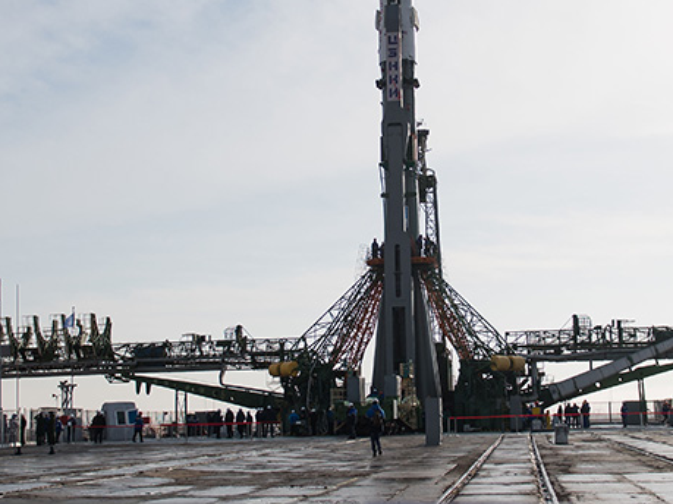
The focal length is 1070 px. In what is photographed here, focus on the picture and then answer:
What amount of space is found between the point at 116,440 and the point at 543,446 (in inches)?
1120

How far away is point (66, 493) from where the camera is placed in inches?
750

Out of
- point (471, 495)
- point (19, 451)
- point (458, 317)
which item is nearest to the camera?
point (471, 495)

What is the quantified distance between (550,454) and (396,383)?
25.1 m

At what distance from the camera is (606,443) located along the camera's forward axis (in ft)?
123

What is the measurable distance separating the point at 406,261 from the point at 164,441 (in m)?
16.2

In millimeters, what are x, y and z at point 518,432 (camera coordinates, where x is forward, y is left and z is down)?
(56817, -9666, 9621)

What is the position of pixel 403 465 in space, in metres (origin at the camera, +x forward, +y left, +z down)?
(25.80, -1.63, 5.11)

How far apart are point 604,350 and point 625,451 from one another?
4573cm

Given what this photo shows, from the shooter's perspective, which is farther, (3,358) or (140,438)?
(3,358)

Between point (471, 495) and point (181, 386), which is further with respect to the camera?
point (181, 386)

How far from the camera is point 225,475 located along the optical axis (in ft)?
77.6

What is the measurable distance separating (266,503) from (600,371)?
180ft

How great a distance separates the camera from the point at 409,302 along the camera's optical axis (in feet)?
197

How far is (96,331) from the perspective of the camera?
256 feet

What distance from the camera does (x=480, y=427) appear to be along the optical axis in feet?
206

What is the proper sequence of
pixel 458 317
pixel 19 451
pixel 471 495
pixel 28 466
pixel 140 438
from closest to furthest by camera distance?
pixel 471 495 < pixel 28 466 < pixel 19 451 < pixel 140 438 < pixel 458 317

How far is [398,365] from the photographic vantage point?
195 feet

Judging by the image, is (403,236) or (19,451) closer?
(19,451)

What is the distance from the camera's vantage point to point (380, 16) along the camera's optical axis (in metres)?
65.4

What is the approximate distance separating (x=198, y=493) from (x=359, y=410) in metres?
38.6

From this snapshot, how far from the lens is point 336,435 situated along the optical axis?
5644 centimetres

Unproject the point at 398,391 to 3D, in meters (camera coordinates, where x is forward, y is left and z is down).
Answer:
(54.94, -3.16, 7.15)
